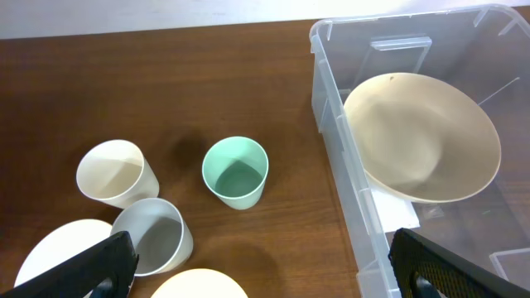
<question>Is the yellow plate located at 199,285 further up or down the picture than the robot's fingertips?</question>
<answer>down</answer>
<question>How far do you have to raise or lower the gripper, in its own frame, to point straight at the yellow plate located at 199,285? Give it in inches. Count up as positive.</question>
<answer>-7.9</answer>
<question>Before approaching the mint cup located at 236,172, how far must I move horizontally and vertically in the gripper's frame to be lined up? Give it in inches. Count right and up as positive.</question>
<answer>[-1.6, -5.0]</answer>
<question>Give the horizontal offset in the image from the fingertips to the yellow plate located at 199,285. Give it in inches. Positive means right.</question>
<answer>-3.0</answer>
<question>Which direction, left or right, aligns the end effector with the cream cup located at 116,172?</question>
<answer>left</answer>
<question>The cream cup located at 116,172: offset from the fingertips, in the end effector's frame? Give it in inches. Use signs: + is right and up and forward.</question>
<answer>[-7.9, -4.5, 9.4]</answer>
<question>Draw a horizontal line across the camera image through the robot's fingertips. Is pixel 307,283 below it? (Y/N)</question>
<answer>Y</answer>
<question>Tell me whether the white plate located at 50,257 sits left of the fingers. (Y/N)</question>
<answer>Y</answer>
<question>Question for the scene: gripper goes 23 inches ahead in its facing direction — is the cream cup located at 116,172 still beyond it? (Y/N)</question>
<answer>N</answer>
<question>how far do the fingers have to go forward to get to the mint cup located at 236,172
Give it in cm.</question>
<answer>26.0</answer>
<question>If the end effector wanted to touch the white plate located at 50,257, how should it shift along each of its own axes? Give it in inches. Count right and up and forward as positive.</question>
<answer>[-10.1, -7.1, 6.2]</answer>
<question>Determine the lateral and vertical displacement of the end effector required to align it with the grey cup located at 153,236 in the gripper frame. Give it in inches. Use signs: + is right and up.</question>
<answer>[-5.6, -7.0]</answer>
